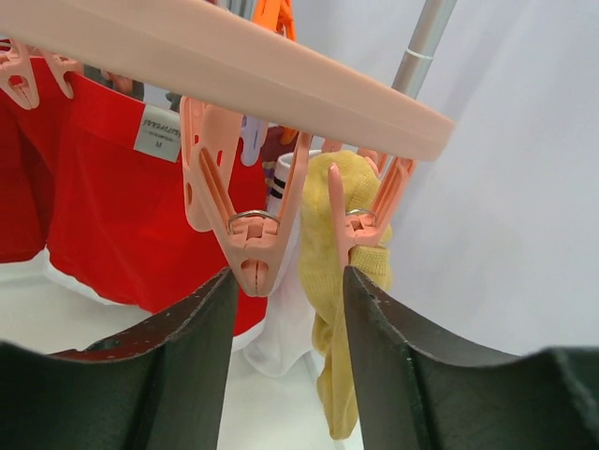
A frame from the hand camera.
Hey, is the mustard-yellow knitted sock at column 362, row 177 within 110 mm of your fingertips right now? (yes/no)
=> yes
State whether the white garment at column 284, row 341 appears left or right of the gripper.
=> The answer is left.
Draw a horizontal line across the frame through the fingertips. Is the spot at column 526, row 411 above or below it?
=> In the frame, the spot at column 526, row 411 is below the fingertips.
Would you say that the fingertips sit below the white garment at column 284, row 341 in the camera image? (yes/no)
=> No.
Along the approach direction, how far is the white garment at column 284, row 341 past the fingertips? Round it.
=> It's 3 in.
